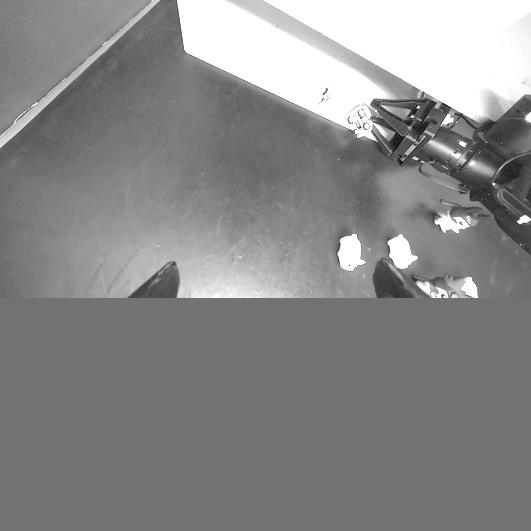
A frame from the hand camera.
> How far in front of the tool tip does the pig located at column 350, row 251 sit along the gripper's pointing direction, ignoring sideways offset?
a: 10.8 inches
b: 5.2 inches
b
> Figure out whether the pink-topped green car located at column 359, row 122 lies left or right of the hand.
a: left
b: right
b
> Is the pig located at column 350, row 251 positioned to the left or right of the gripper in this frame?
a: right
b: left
a
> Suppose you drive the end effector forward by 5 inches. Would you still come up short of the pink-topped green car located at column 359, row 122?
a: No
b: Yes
b
